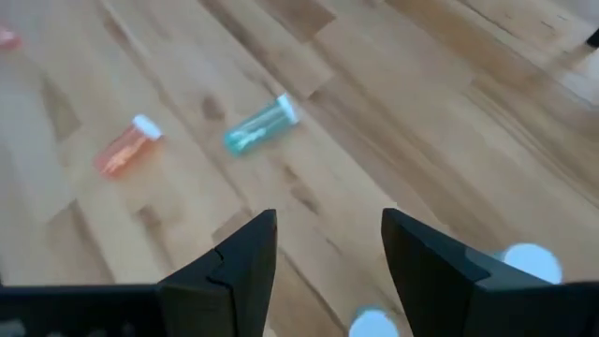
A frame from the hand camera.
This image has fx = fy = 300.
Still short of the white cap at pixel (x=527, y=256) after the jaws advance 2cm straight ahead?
Yes.

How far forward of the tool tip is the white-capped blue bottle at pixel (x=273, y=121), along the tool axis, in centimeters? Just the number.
17.1

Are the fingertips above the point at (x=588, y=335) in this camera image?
Yes.

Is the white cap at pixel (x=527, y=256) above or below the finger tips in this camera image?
Below.

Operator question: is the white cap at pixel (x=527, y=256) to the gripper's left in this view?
No.

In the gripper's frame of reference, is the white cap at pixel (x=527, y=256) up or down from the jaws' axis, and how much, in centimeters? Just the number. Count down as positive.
4.1

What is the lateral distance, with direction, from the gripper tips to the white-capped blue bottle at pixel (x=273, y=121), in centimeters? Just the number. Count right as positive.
-3.9

